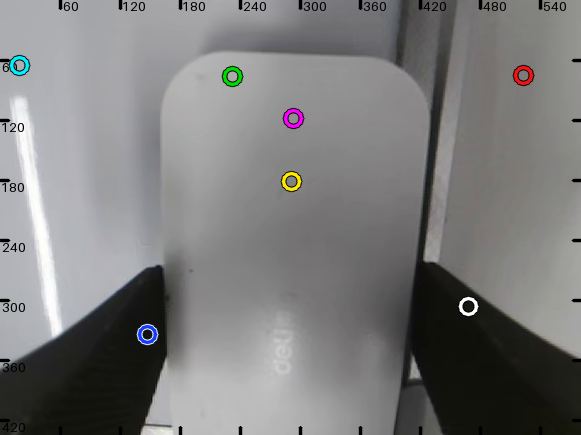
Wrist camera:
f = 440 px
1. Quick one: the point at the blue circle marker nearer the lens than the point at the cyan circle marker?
yes
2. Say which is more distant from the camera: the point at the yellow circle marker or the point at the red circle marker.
point at the red circle marker
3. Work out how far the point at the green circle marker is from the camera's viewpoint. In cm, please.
10.0
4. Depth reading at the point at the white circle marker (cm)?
9.4
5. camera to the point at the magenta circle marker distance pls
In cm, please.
10.1
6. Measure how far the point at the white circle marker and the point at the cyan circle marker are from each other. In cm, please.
14.5
